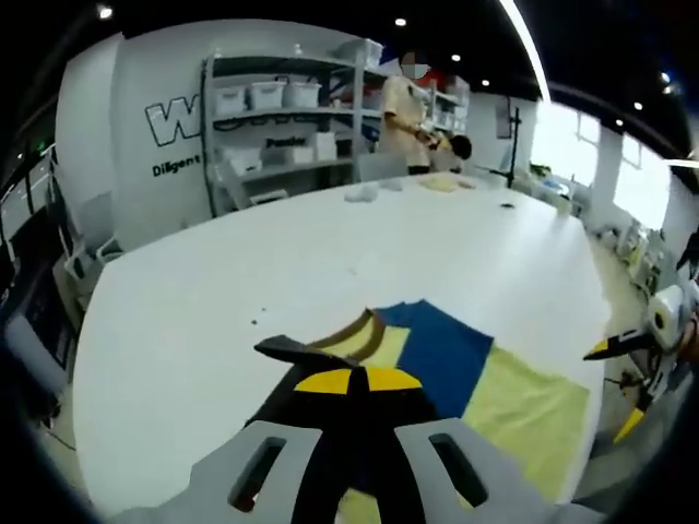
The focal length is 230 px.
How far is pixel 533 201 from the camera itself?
123.4cm

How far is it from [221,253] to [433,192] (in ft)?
3.19

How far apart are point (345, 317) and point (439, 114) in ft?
13.45

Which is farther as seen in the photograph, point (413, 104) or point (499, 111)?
point (499, 111)

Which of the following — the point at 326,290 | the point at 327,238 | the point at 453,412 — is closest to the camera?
the point at 453,412

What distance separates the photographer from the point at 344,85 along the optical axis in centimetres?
246.2

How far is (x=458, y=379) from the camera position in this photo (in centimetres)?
26.7

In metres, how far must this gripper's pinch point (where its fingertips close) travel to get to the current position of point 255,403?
0.21

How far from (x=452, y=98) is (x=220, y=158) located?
375.3 cm

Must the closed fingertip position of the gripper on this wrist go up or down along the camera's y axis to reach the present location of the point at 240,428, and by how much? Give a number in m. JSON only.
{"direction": "down", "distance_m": 0.153}

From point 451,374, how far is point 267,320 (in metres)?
0.30

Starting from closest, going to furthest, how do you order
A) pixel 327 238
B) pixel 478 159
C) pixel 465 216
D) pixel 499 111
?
pixel 327 238 → pixel 465 216 → pixel 499 111 → pixel 478 159

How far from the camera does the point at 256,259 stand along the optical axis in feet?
1.73

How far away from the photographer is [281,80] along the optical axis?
6.353 ft

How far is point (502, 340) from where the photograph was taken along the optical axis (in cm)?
32.4

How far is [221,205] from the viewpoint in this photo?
1799mm

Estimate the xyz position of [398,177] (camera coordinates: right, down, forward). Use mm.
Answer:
(279, -540, 1404)

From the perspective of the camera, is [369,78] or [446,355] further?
[369,78]

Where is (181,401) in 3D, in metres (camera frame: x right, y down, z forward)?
(-0.242, 0.195, 0.212)

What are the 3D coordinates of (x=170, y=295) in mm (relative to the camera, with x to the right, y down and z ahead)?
(-408, 75, 394)

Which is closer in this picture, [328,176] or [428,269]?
[428,269]

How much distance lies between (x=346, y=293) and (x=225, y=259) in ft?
1.08

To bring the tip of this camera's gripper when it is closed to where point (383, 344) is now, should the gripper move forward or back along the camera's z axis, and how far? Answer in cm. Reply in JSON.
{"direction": "forward", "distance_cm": 20.2}

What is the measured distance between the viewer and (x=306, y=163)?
6.861 feet

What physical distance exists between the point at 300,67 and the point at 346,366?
8.929 ft

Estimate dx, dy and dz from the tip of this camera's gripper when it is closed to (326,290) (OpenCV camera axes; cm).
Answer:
(-5.2, 0.5, 31.3)

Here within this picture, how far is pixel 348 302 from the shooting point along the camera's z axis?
409 mm
